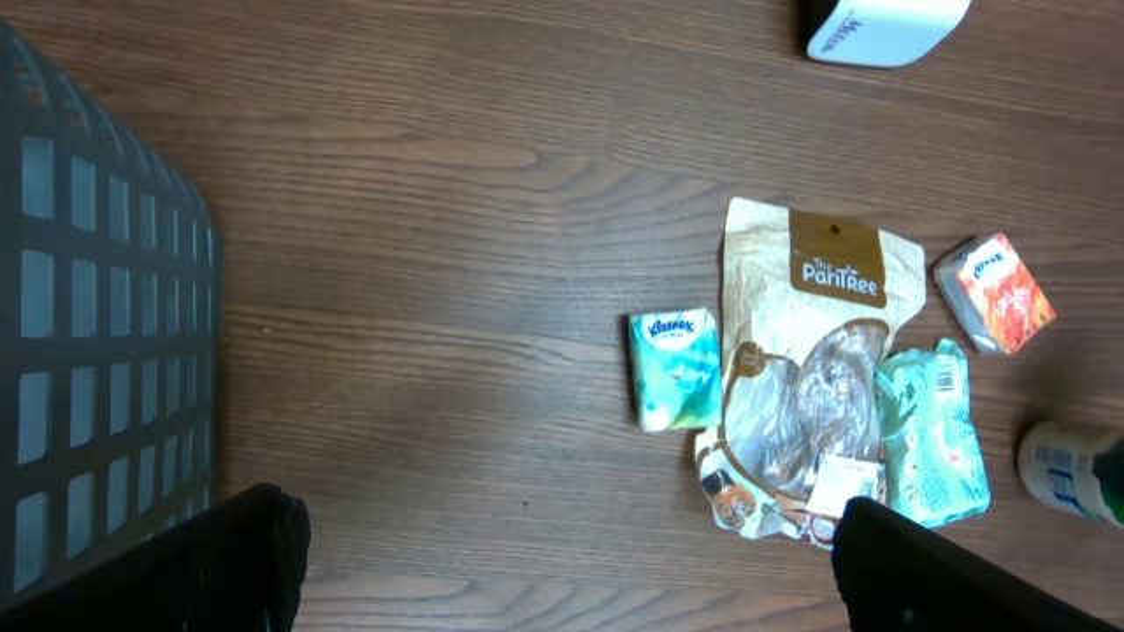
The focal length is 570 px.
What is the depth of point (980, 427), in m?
0.43
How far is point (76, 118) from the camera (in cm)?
18.6
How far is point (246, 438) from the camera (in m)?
0.35
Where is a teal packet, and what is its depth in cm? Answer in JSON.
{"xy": [938, 492], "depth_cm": 38.6}
